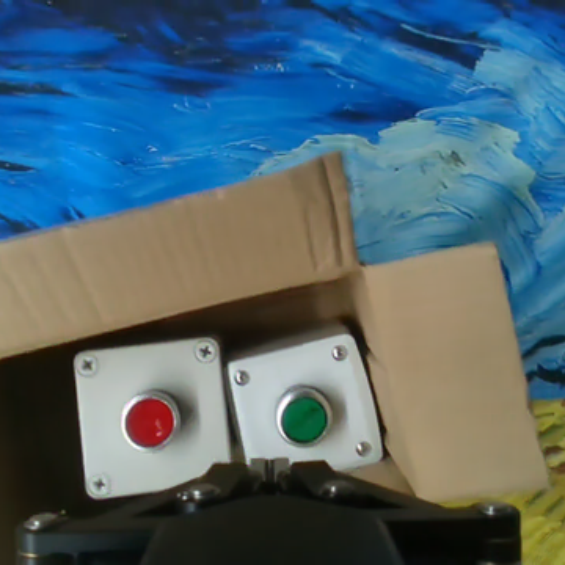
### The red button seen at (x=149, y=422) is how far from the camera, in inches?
Around 14 inches.

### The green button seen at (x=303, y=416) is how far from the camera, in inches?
Around 14 inches.

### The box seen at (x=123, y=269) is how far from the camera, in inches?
Around 11 inches.

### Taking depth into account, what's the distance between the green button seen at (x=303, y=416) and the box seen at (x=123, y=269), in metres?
It comes to 0.13 metres.

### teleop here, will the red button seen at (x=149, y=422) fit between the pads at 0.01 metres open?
No

